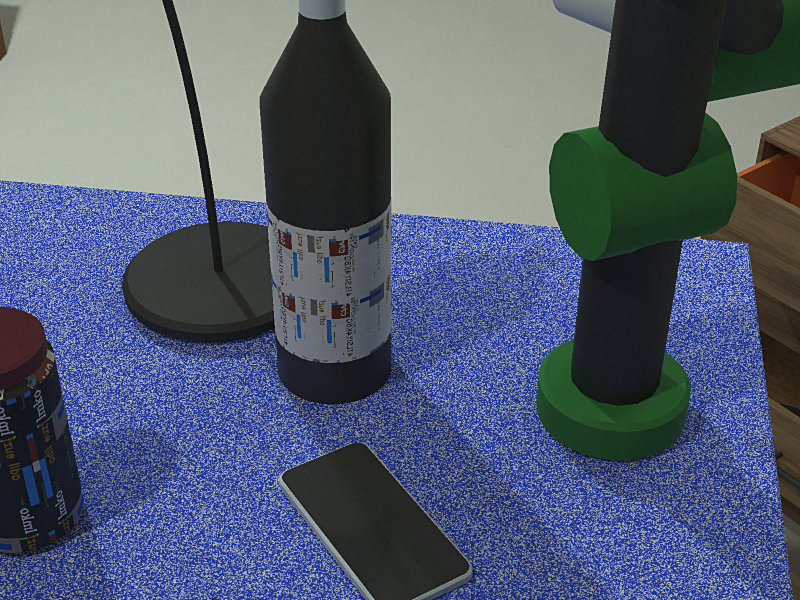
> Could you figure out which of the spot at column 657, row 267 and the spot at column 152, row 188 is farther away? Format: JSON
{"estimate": "spot at column 152, row 188"}
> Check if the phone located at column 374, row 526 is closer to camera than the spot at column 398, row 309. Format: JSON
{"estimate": true}
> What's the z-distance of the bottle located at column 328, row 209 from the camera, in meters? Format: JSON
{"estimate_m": 0.847}
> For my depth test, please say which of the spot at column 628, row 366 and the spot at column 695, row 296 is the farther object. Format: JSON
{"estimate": "spot at column 695, row 296"}
